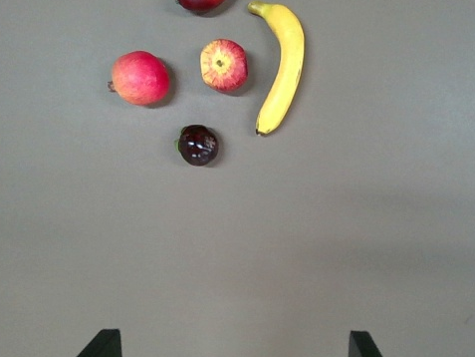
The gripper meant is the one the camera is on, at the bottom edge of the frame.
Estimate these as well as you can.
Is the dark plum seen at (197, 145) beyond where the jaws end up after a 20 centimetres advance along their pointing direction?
Yes.
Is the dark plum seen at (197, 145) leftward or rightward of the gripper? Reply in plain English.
For alignment with the dark plum seen at (197, 145), the direction of travel is left.
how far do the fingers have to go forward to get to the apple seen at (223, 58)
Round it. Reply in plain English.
The fingertips would draw even with the apple seen at (223, 58) after a forward move of 38 centimetres.
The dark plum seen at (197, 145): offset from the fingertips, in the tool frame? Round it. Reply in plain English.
The hand-frame displacement from the fingertips to the dark plum seen at (197, 145) is 8 centimetres to the left, 11 centimetres up and 41 centimetres forward.
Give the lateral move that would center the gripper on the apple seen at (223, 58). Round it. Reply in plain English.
Relative to the jaws, the side-to-side position of the apple seen at (223, 58) is 4 centimetres to the left.
